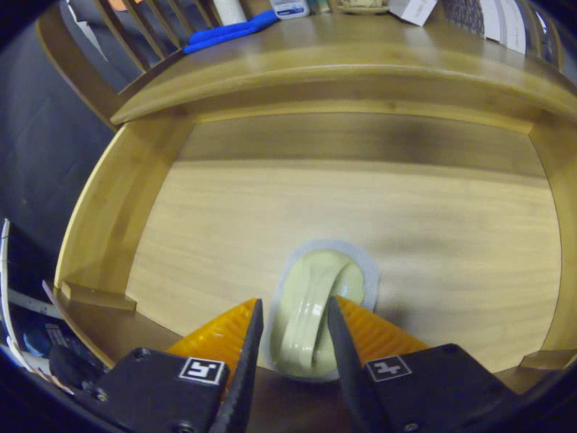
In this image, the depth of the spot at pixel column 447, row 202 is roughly 17.5 cm.
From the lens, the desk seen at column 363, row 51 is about 12.4 cm away.
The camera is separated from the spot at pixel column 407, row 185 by 19.3 cm.
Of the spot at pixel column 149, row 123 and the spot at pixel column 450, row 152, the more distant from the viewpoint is the spot at pixel column 149, row 123.
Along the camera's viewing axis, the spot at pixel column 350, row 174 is 21.5 cm out.
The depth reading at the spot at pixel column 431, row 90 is 18.1 cm.
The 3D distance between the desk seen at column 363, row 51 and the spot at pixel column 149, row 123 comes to 26.2 cm.
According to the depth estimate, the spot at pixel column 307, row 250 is 18.7 cm from the camera.
